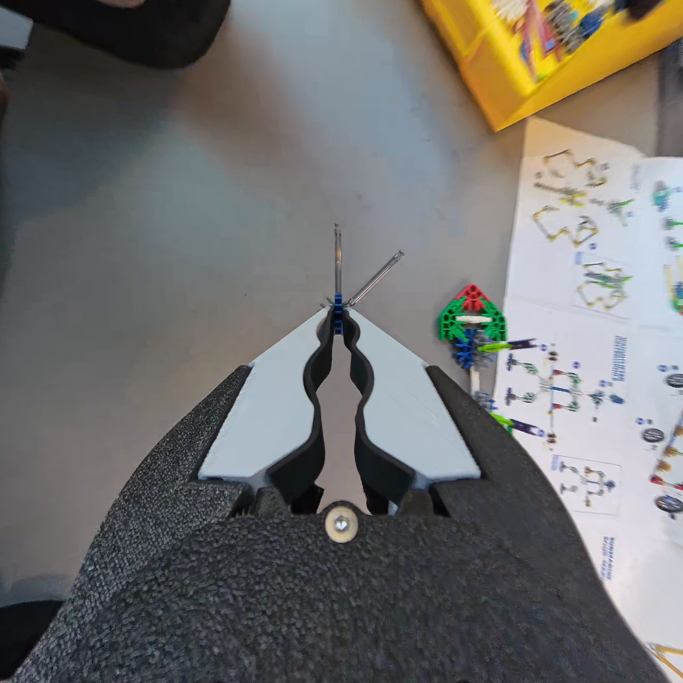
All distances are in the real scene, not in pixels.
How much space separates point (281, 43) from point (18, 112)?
0.680ft

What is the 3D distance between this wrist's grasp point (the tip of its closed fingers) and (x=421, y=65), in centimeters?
28.0

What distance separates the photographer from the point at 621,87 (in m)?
0.31

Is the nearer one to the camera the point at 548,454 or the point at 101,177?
the point at 101,177

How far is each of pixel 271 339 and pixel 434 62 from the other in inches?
11.86

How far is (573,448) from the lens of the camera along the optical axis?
0.861 ft

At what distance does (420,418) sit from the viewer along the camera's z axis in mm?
78

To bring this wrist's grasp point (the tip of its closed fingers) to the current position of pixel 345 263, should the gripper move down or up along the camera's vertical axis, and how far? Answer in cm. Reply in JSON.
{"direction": "up", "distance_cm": 5.1}

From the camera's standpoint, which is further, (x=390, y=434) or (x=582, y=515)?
(x=582, y=515)

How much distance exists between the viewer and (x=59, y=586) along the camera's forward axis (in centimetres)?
18.6

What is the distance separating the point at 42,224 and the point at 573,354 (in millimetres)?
448

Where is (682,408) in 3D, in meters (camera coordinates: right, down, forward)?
(0.316, 0.062, 0.266)

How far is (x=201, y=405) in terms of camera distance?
8.2 cm

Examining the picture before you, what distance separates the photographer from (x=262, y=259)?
0.752ft

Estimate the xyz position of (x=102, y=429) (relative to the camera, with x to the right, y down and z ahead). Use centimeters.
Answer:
(-16.6, 6.1, 19.9)

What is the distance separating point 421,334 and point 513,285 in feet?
0.34

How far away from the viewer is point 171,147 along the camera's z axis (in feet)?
0.74

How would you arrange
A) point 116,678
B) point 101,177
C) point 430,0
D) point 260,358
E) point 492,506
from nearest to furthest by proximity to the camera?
point 116,678, point 492,506, point 260,358, point 101,177, point 430,0

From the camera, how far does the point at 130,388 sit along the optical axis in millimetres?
205

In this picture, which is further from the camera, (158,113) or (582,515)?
(582,515)

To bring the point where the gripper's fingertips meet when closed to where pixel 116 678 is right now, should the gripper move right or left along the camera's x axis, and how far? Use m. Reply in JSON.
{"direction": "left", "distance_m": 0.029}

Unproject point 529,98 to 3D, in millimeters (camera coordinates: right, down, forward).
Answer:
(149, -193, 228)

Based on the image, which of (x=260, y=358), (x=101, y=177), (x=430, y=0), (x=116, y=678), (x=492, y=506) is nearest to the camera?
(x=116, y=678)

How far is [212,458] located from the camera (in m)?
0.07

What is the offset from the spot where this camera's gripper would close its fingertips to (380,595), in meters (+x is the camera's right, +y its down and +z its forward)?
(0.006, 0.053, -0.109)

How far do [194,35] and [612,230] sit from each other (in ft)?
1.35

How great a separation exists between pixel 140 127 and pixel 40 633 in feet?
1.12
